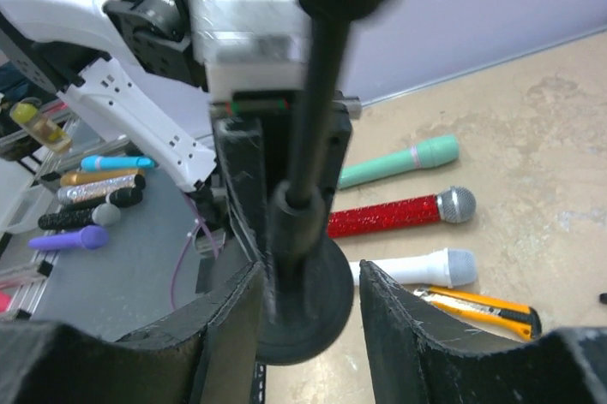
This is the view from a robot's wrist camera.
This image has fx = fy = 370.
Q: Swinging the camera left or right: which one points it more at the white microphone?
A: right
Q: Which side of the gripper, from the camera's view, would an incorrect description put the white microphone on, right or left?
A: left
